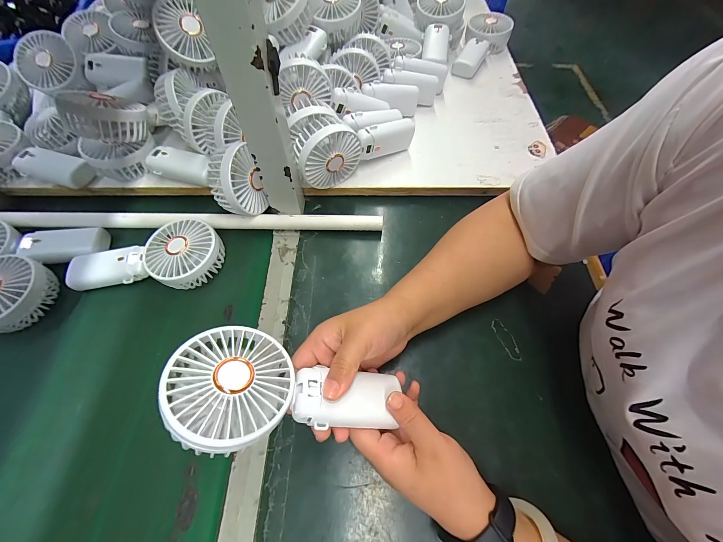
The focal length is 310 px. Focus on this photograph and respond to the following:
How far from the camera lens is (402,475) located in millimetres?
230

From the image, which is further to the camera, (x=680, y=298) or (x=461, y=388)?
(x=461, y=388)

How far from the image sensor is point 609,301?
243 millimetres

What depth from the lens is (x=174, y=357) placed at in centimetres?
21.3

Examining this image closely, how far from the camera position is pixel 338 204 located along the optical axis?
45.3cm

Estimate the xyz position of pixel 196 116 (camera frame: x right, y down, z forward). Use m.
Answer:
(-0.213, -0.199, 0.395)

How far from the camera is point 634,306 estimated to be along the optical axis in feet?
0.710

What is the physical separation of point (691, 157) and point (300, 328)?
0.344 metres

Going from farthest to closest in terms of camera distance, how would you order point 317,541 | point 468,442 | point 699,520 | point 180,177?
point 180,177 > point 468,442 > point 317,541 > point 699,520

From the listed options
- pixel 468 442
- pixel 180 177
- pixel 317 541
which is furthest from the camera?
pixel 180 177

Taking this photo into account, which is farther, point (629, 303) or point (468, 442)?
point (468, 442)

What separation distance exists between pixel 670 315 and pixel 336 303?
0.935 ft

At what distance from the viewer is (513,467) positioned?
0.294m

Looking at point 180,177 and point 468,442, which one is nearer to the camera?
point 468,442

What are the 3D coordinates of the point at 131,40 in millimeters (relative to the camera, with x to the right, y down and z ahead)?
(-347, -347, 460)

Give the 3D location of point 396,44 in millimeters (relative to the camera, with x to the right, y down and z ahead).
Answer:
(64, -413, 556)

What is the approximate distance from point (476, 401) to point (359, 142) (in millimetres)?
336

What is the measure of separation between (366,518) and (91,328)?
375 mm

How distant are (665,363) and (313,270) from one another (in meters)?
0.327

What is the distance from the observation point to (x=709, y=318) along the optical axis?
7.02 inches

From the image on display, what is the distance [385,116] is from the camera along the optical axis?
1.479ft

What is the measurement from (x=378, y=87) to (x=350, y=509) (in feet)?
1.754

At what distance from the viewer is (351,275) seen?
1.281 feet
